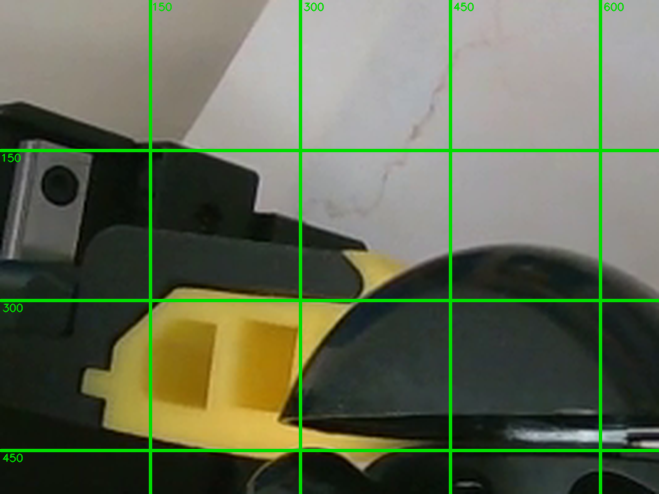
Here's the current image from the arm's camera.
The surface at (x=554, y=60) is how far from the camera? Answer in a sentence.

Relative to the camera, the surface at (x=554, y=60) sits at a depth of 39.4 cm.

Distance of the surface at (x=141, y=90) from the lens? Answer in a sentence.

From the viewpoint of this photo, the surface at (x=141, y=90) is 67.1 cm away.

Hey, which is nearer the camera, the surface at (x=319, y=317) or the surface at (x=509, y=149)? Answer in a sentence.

Comparing how far the surface at (x=319, y=317) and the surface at (x=509, y=149) are from the camera, the nearer is the surface at (x=319, y=317).

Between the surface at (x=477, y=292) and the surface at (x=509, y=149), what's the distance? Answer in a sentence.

Measured point to point, the surface at (x=477, y=292) and the surface at (x=509, y=149) are 31.8 cm apart.

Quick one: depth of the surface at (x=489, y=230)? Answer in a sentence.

The distance between the camera and the surface at (x=489, y=230) comes out to 38.5 cm.

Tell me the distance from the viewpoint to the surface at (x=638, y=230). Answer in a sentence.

The distance between the lens and the surface at (x=638, y=230) is 32.8 cm.

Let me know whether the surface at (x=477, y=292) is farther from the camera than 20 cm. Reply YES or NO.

NO.

